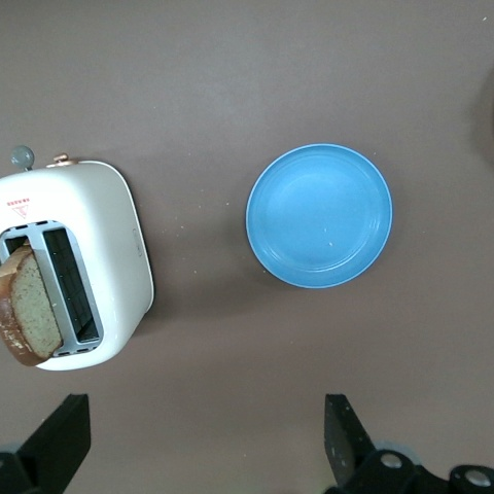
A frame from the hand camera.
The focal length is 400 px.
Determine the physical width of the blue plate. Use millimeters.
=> 197 millimetres.
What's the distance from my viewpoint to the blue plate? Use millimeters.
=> 550 millimetres.
